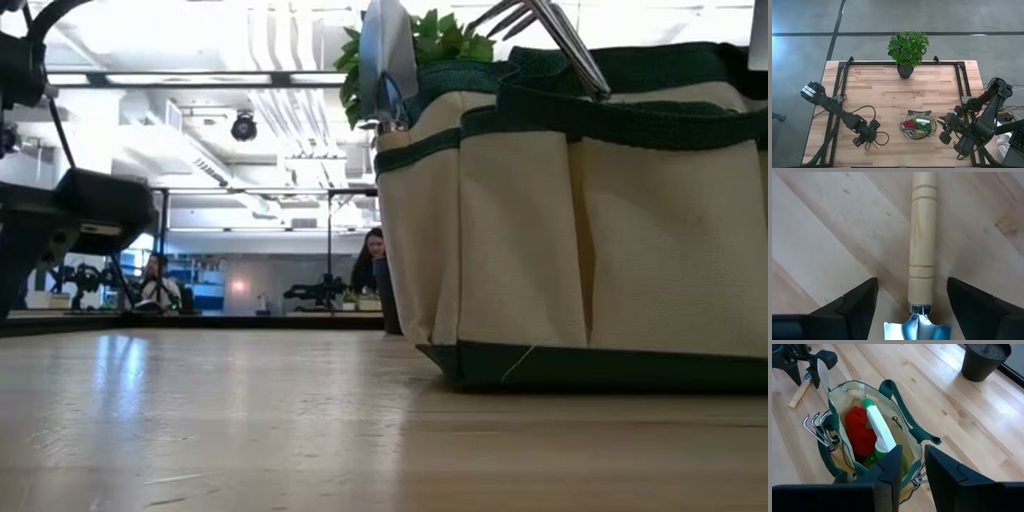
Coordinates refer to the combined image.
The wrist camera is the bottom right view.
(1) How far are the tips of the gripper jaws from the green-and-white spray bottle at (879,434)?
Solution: 11.3 centimetres
